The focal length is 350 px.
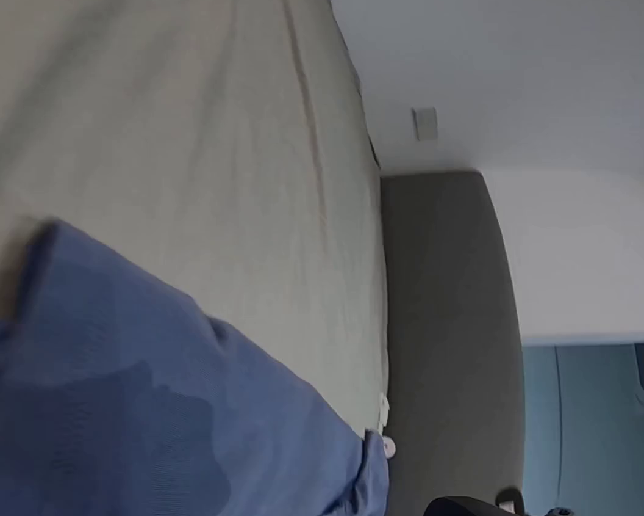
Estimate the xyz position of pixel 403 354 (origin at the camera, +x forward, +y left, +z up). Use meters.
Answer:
(1.171, -0.292, -0.320)

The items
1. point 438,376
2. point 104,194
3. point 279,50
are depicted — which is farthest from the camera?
point 438,376

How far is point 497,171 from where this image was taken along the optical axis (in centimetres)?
160.6

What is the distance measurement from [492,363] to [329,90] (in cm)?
98.2

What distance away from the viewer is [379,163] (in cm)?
165.1

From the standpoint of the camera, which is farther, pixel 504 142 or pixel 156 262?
pixel 504 142

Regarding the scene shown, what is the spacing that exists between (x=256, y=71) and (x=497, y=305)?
1.21 metres

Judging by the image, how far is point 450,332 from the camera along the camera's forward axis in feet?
3.85

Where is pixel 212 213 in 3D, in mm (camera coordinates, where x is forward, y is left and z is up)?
(156, 50, 22)

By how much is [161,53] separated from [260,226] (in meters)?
0.11

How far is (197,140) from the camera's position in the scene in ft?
0.49

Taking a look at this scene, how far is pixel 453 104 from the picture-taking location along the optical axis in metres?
1.35

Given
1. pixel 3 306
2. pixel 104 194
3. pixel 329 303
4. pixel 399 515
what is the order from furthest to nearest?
pixel 399 515, pixel 329 303, pixel 104 194, pixel 3 306

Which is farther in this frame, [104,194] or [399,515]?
[399,515]

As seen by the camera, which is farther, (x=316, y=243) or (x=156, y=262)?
(x=316, y=243)

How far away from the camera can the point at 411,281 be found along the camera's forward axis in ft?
4.34

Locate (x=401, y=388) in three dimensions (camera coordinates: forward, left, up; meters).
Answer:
(1.105, -0.282, -0.418)

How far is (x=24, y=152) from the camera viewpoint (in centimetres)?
6.4

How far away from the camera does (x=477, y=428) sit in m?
0.98

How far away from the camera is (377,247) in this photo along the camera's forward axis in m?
1.09

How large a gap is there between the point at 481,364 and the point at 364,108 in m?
1.07

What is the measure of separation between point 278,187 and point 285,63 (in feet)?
0.51

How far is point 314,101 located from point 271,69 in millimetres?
154
